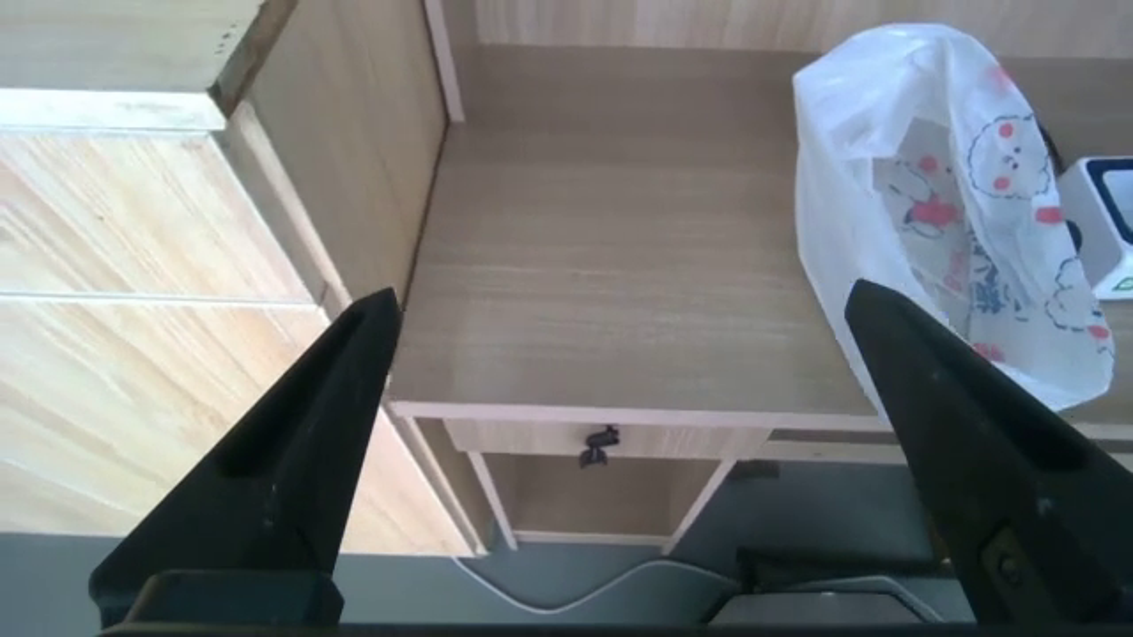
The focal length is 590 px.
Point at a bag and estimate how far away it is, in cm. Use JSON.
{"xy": [956, 195], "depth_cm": 52.1}
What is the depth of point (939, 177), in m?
0.54
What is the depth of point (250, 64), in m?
0.25
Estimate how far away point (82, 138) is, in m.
0.24
